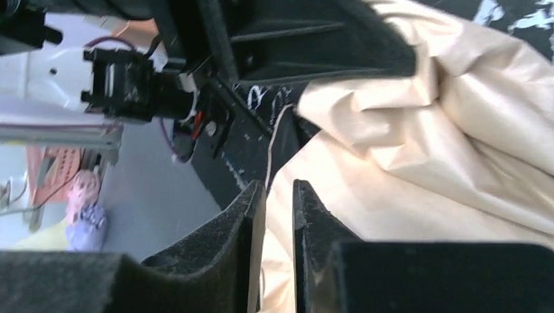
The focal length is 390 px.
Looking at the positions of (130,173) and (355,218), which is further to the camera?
(130,173)

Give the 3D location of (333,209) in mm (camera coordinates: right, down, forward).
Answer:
(28, 26, 192)

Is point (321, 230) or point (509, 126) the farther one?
point (509, 126)

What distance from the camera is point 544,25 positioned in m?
0.21

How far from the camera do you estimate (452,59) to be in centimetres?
14.4

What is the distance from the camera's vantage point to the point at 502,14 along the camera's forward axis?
0.23m

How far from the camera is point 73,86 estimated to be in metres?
0.43

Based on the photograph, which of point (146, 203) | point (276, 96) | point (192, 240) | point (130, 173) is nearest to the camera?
point (192, 240)

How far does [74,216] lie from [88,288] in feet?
3.15

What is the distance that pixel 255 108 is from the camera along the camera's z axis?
44.3cm

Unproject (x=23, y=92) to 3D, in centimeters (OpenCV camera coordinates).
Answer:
(-26.6, -6.8, 42.0)

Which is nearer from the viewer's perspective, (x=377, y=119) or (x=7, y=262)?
(x=7, y=262)

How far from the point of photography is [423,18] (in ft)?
0.49

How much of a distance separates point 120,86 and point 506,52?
411mm

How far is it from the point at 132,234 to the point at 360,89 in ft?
2.19

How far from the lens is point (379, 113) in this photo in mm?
177

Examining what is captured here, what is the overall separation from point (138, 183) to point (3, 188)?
2.823 feet

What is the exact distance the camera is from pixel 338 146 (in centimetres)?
19.8

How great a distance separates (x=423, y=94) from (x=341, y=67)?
0.123ft

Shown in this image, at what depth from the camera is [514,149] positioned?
15.1 centimetres

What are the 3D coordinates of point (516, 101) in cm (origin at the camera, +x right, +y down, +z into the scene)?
(9.4, -2.1, 14.7)

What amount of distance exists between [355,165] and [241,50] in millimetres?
78

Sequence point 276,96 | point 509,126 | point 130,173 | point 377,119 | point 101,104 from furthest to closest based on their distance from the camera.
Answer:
point 130,173, point 101,104, point 276,96, point 377,119, point 509,126
